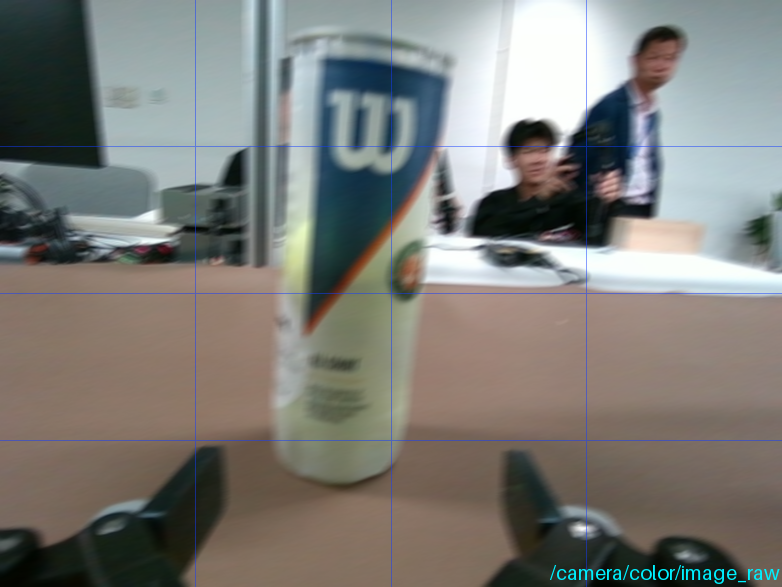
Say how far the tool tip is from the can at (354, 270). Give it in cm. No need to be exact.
9
